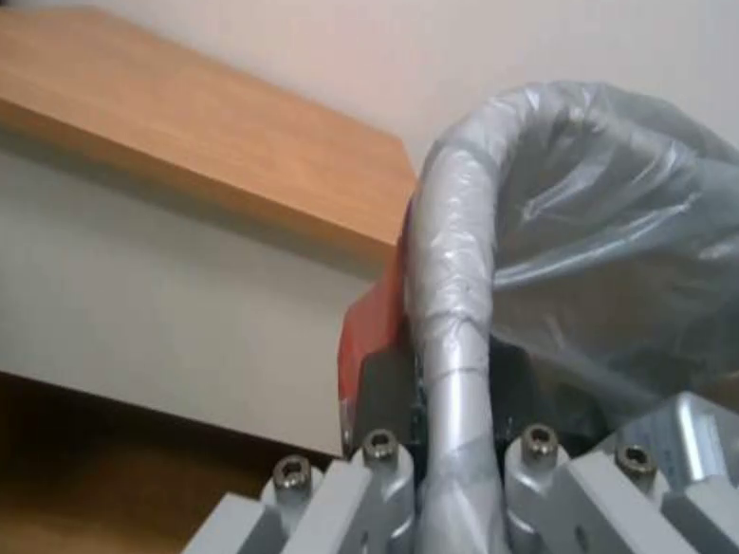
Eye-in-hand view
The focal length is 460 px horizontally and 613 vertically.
the bag at column 640, row 242 camera depth:
0.170 m.
pixel column 478, row 412 camera depth:
0.104 m.
pixel column 465, row 85 camera depth:
0.658 m.
pixel column 622, row 484 camera depth:
0.078 m.
pixel column 197, row 453 camera depth:
0.660 m.
pixel column 56, row 153 camera depth:
0.340 m.
distance from pixel column 642, row 475 to the bag at column 640, row 242:
0.106 m.
depth reading for pixel column 288, row 39:
0.646 m.
